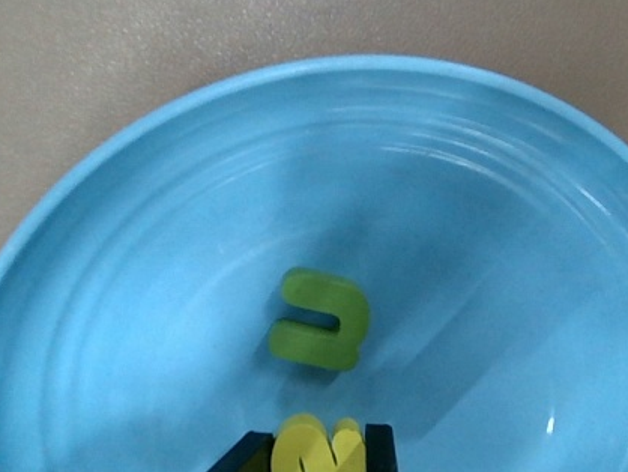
Operator: how far between pixel (314, 352) and the blue plate @ (89, 262)
Robot: 59 millimeters
Operator: Estimate how far from the lens pixel (56, 108) is.
Robot: 144 millimeters
Operator: Give me the depth of pixel (386, 84).
Robot: 131 millimeters
Operator: Tell me how far it is between pixel (45, 456) and pixel (56, 108).
Robot: 87 millimeters
Operator: Pixel (386, 84) to pixel (380, 184), how far?
Robot: 26 millimeters
Operator: Give me the depth of the blue plate @ (89, 262).
Robot: 142 millimeters
Operator: What is the distance between the camera and pixel (380, 184)?
Robot: 147 millimeters
Operator: For this image, determine the depth of pixel (117, 54).
Robot: 142 millimeters
